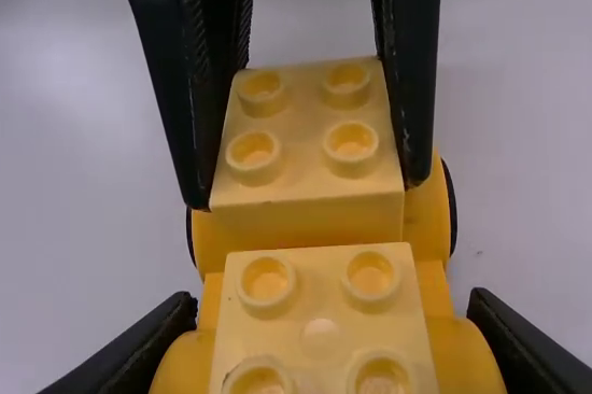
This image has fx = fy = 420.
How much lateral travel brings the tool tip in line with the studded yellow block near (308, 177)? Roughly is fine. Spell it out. left: four millimetres
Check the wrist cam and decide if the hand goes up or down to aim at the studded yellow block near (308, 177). up
